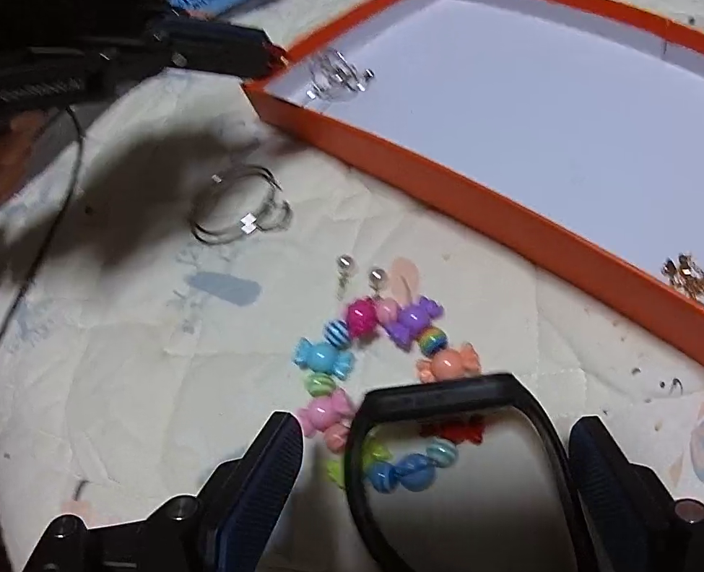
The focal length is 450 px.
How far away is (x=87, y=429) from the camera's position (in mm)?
177

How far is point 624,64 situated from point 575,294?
6.56 inches

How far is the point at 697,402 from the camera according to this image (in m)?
0.111

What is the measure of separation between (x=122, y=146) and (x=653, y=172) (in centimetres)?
34.5

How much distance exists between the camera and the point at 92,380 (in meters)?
0.190

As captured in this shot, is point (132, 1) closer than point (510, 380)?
No

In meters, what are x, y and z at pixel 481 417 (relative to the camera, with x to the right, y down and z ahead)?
(0.041, 0.042, 0.133)

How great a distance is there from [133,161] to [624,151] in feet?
0.993

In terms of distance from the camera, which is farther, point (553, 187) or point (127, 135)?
point (127, 135)

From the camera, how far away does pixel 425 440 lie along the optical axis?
5.31 inches

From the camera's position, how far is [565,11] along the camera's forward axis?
0.752ft

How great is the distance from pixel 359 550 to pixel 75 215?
0.924 feet

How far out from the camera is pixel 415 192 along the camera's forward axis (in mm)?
185

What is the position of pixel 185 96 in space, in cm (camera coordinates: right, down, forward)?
(-13.5, -14.5, 30.8)

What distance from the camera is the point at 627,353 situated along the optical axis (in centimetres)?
12.8

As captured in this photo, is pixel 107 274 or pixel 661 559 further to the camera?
pixel 107 274

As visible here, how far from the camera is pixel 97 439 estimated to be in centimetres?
17.2
